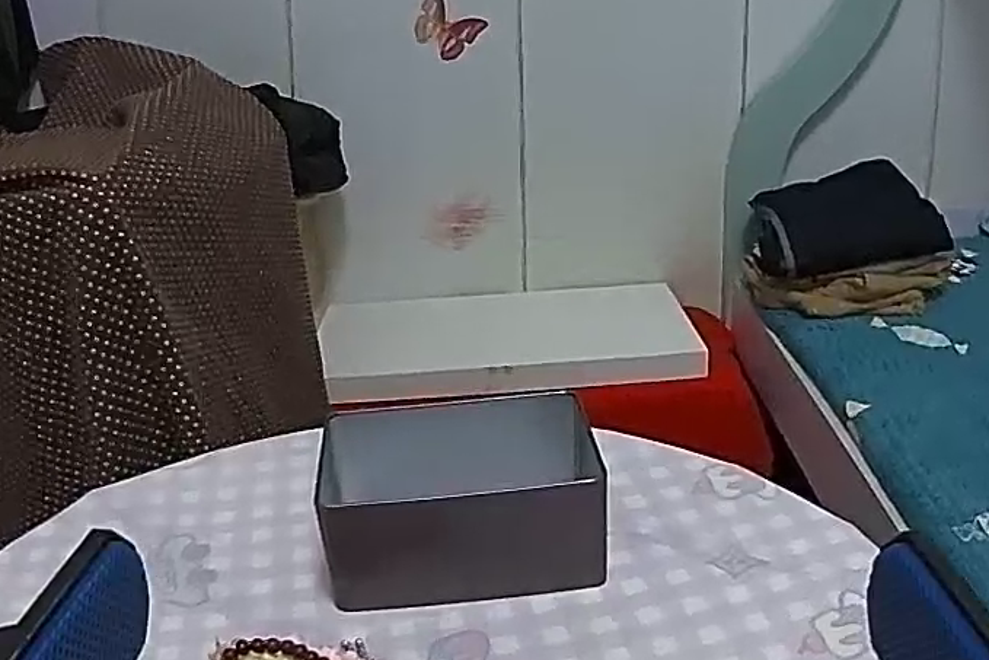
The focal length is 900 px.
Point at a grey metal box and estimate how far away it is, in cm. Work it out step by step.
Location: (478, 499)
Endpoints: (316, 514), (604, 487)
Apparent span = sqrt((604 - 316)^2 + (514 - 487)^2) = 289 px
True span: about 14.0 cm
Depth = focal length * true span / apparent span = 900 * 14.0 / 289 = 43.6 cm
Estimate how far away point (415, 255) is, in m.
1.643
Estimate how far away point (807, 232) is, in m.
1.385
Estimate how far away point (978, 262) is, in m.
1.538
